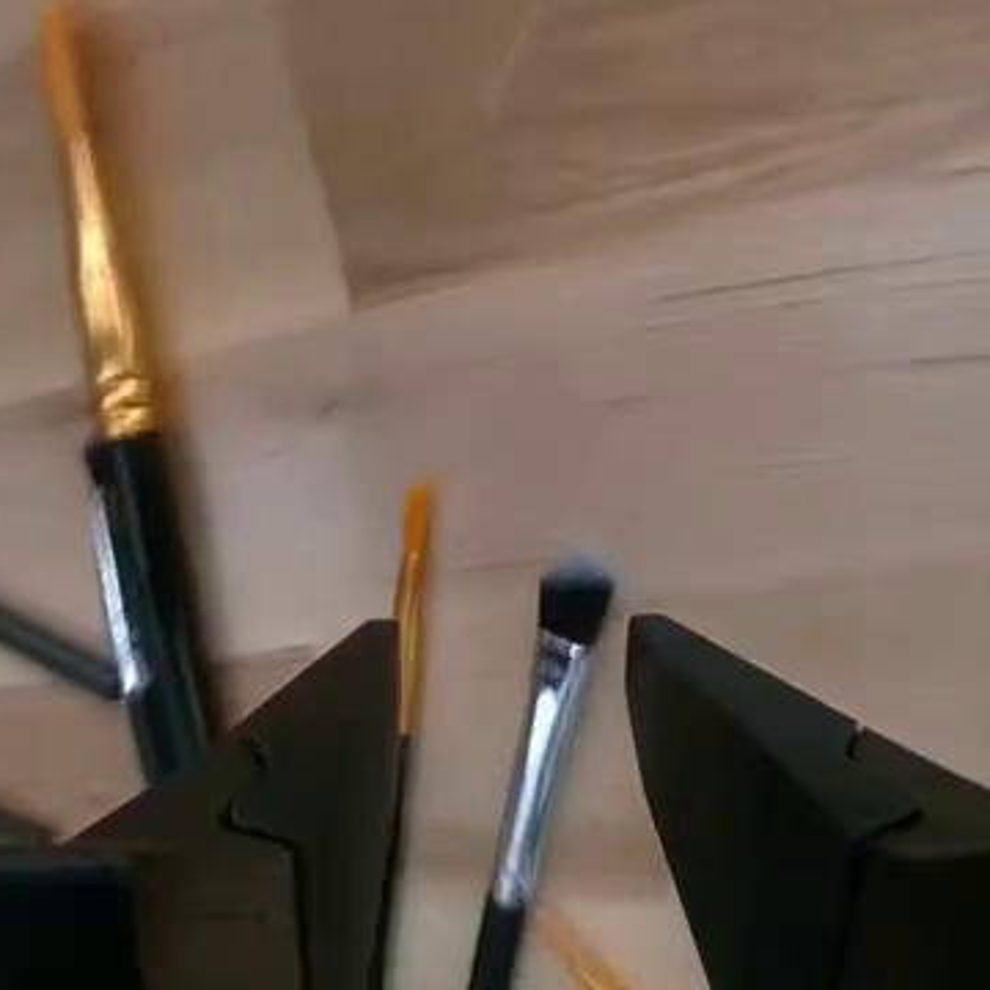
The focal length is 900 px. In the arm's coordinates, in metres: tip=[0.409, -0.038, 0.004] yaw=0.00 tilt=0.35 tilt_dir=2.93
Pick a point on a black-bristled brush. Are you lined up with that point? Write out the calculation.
Black-bristled brush: at (543, 721)
Going straight down, the gripper lands at: (548, 615)
Offset right in the picture ≈ 0.000 m
Offset up in the picture ≈ -0.015 m
Picture right, in the arm's axes = (cos(yaw), sin(yaw)) = (cos(0.00), sin(0.00)) = (1.000, 0.000)
Picture up, in the arm's axes = (-sin(yaw), cos(yaw)) = (0.000, 1.000)
Move = offset right × picture right + offset up × picture up = 0.000 × (1.000, 0.000) + (-0.015) × (0.000, 1.000) = (0.000, -0.015) m
Goal = tip + move = (0.409, -0.038) + (0.000, -0.015) = (0.409, -0.053) m
Distance to move = √(0.000² + (-0.015)²) = 0.015 m
Lined up (within 0.02 m)? 0.015 < 0.02, so yes
